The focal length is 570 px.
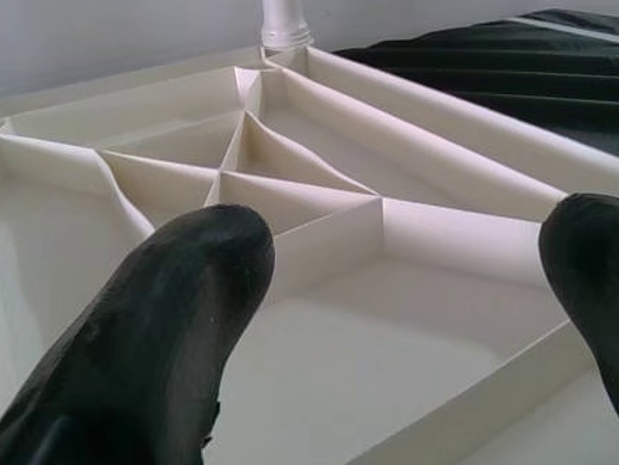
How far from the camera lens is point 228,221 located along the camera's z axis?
0.091 metres

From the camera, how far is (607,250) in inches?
3.12

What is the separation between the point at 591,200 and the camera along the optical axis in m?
0.090

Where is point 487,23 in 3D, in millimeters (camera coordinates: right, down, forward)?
(252, -296, 762)

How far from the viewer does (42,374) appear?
0.212ft

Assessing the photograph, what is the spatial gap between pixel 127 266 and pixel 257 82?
0.461 m

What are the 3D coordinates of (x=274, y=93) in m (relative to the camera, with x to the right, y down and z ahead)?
(-0.032, -0.132, 0.535)

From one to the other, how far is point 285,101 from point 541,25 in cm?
45.2

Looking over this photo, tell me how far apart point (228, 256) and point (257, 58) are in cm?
51.6

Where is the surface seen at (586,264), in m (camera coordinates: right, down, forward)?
(0.043, 0.005, 0.085)

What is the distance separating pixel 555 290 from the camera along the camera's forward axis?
0.099 metres

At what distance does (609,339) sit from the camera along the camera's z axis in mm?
79

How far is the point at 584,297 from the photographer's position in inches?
3.37

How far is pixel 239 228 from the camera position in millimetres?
92

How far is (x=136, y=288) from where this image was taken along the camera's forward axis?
70mm
